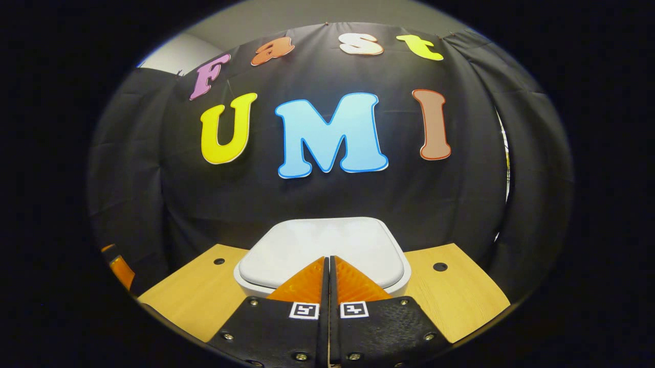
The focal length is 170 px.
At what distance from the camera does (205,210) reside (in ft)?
1.964

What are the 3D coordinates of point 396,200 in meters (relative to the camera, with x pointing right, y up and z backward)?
(0.230, -0.042, -0.526)

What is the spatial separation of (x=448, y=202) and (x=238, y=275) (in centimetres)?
68.4

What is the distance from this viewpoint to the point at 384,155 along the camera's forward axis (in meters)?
0.471

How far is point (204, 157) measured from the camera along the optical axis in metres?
0.528

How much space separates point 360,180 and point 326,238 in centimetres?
31.7

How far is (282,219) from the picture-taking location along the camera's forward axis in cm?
56.4

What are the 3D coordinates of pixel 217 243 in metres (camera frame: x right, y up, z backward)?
(-0.577, -0.314, -0.653)

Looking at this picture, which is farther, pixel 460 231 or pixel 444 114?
pixel 460 231

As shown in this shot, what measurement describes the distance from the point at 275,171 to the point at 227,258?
0.499 meters

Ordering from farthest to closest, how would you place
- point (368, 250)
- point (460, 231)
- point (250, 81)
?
point (460, 231) → point (250, 81) → point (368, 250)

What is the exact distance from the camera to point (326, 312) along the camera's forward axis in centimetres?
6.7

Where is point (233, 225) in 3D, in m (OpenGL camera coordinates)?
(-0.419, -0.178, -0.603)

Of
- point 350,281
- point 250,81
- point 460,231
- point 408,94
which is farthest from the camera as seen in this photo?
point 460,231

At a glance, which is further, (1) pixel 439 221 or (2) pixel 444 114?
(1) pixel 439 221

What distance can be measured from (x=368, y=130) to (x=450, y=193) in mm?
415

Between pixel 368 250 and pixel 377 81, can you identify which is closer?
pixel 368 250

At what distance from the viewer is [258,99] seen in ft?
1.573

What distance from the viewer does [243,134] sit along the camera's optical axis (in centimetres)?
49.7

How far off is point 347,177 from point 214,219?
2.054 feet

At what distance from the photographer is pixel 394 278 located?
123mm

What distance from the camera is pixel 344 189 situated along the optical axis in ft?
1.688

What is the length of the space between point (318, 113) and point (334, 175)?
0.750 ft
